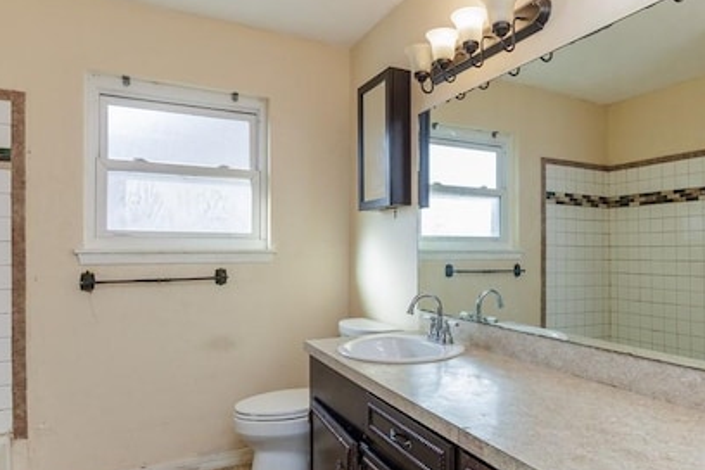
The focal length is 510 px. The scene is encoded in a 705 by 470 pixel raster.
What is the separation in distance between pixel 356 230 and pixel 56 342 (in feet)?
5.20

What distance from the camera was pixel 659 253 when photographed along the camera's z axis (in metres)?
1.28

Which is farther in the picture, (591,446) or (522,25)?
(522,25)

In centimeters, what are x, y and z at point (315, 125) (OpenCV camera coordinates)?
(-20, -65, 314)

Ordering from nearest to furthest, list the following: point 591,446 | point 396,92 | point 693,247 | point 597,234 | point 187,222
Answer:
1. point 591,446
2. point 693,247
3. point 597,234
4. point 396,92
5. point 187,222

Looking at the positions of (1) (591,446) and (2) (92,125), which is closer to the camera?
(1) (591,446)

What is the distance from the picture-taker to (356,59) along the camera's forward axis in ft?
10.3

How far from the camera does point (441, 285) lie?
2.25m

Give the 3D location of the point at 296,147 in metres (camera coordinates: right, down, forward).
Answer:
(-0.31, -0.51, 3.09)

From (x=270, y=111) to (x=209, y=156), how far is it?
0.42m

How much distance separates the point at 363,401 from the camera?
1582 mm

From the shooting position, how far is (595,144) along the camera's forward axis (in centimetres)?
149

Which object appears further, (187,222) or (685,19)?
(187,222)

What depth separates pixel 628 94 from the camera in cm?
139

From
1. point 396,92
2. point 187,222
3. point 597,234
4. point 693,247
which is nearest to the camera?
point 693,247

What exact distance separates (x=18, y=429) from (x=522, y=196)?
2508 mm

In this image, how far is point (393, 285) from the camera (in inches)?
104

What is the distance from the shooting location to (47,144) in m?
2.66

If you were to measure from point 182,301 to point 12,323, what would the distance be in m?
0.70

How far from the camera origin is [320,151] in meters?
3.15

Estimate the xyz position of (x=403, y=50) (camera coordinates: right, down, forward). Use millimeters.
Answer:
(274, -931, 2600)

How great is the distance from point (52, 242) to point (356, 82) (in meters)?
1.79

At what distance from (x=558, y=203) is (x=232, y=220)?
194 cm
